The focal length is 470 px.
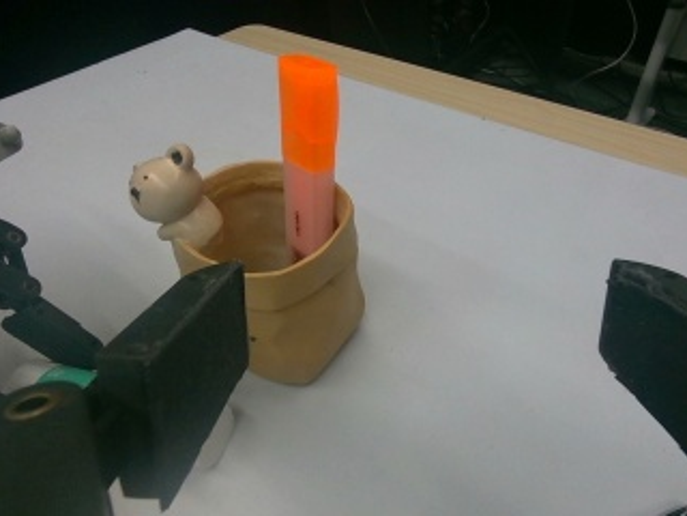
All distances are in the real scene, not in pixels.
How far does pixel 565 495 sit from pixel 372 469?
76mm

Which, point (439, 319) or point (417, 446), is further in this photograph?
point (439, 319)

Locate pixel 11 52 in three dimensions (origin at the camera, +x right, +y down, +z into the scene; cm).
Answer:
(-66.2, -41.2, 98.8)

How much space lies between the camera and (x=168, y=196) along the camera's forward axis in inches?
6.83

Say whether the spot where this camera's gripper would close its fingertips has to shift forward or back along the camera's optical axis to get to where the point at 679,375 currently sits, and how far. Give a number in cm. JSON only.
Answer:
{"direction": "back", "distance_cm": 4.0}

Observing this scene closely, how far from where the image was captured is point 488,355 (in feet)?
0.721

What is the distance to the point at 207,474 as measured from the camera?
195mm

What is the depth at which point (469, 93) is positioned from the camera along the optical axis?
449 millimetres

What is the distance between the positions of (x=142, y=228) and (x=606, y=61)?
182.9 cm

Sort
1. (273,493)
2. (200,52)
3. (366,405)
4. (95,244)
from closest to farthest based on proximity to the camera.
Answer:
(273,493) < (366,405) < (95,244) < (200,52)

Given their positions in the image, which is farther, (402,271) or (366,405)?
(402,271)

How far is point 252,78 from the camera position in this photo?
46.2 centimetres

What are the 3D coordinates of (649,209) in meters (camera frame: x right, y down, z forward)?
(0.194, -0.031, 0.280)

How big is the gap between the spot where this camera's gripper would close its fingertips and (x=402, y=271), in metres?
0.153

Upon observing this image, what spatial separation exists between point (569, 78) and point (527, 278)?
1734mm

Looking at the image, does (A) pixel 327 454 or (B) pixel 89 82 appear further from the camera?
(B) pixel 89 82

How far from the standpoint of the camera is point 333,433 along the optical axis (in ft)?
0.662

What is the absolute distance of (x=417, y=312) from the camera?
24.2 centimetres

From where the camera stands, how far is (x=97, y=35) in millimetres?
1106

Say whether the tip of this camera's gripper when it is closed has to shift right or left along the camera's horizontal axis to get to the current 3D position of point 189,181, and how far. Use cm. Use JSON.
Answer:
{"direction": "left", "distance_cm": 7.4}

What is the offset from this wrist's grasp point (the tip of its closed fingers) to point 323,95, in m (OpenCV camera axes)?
(-0.025, -0.065, 0.058)

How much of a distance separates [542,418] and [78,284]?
25.9 cm

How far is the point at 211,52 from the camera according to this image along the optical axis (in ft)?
1.688

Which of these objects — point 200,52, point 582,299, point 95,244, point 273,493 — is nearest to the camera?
point 273,493

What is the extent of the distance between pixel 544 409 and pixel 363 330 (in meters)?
0.092

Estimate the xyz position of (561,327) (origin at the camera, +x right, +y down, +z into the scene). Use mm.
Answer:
(110, 35, 226)

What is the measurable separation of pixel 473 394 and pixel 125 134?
0.351 metres
